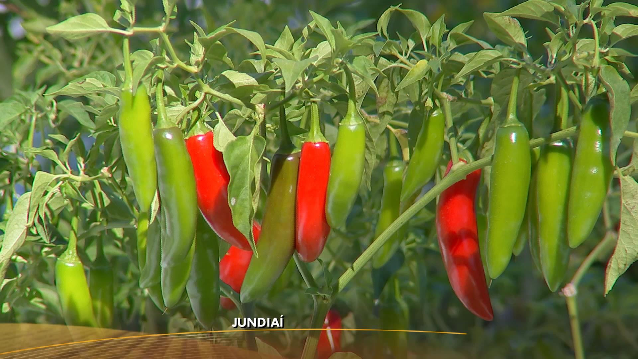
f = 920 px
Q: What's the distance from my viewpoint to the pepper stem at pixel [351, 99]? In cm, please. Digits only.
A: 42.9
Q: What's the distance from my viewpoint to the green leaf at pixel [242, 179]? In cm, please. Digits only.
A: 41.1
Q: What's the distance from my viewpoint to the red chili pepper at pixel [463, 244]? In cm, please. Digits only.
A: 47.4
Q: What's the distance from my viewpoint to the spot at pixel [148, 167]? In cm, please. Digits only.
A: 40.7
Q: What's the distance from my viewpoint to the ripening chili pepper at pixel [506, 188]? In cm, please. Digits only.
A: 42.5
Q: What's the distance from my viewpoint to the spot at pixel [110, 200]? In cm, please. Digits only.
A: 52.9
